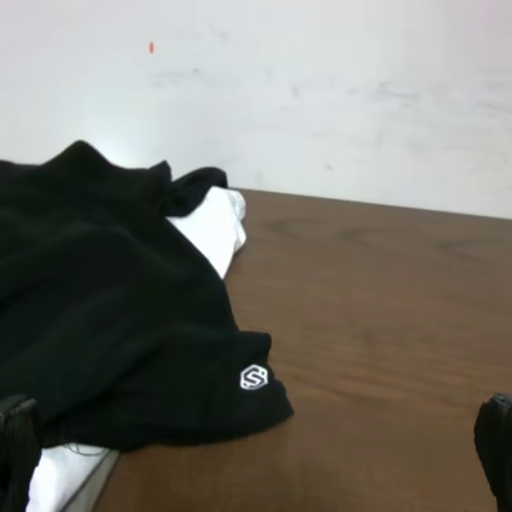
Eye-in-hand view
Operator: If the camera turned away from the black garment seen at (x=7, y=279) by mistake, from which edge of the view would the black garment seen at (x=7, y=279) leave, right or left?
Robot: left
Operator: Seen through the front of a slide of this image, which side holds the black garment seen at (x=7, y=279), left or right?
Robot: left
